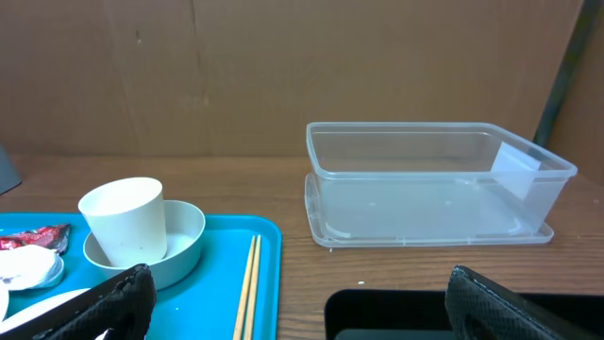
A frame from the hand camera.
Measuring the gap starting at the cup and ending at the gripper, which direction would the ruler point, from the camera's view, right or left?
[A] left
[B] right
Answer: [B]
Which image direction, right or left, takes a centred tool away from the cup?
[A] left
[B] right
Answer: [B]
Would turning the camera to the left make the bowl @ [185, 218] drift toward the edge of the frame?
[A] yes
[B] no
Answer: [B]
